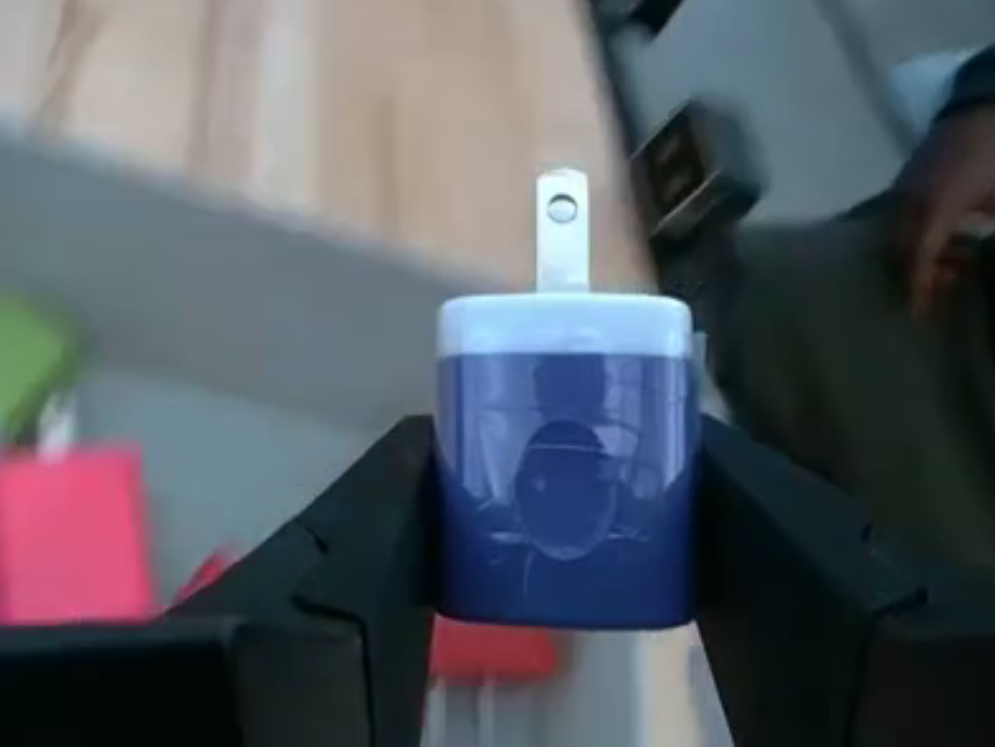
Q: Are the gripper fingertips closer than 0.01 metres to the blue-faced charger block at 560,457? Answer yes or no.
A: No
